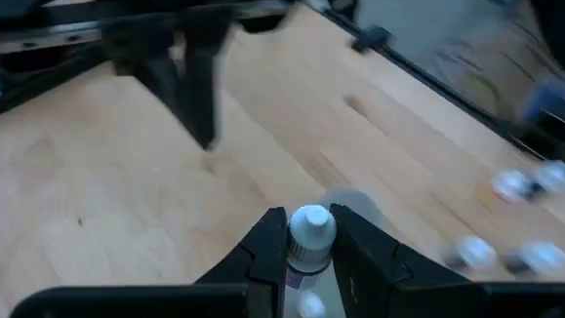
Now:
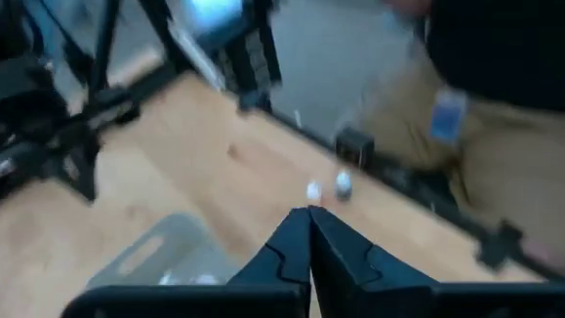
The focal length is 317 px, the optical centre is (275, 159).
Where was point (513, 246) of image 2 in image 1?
out of view
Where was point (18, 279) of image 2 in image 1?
[38, 233]
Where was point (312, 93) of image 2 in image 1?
hidden
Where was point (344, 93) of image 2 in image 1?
hidden
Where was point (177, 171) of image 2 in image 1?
[271, 115]
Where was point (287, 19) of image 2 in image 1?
out of view
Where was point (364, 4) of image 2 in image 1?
out of view
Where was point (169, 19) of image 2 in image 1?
out of view
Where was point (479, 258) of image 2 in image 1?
out of view
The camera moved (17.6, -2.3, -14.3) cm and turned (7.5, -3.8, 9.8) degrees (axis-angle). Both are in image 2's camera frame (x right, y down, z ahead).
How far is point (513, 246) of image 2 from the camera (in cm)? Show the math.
Same point in image 1: out of view, so can't triangulate
Depth by eye ≈ 33.7 cm
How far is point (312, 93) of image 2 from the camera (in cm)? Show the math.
Same point in image 1: hidden, so can't triangulate
Depth by eye ≈ 173.8 cm
